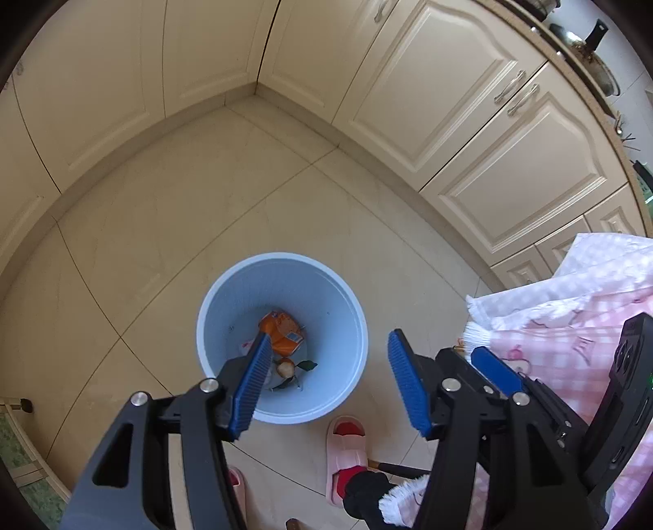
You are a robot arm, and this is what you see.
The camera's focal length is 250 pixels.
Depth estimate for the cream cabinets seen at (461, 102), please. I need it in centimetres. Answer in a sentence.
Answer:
Looking through the camera, the cream cabinets seen at (461, 102) is about 50.3 centimetres away.
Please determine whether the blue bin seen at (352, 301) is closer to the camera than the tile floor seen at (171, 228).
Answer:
Yes.
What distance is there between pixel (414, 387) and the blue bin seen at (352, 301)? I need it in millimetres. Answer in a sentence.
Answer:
As the crow flies, pixel (414, 387) to the blue bin seen at (352, 301) is 296 millimetres.
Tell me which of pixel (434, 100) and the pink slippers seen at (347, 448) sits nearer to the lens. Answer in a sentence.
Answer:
When pixel (434, 100) and the pink slippers seen at (347, 448) are compared by distance to the camera, the closer is the pink slippers seen at (347, 448).
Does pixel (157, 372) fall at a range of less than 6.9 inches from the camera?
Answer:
No.
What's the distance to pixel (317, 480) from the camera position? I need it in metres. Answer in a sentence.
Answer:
The depth of pixel (317, 480) is 0.459 metres.
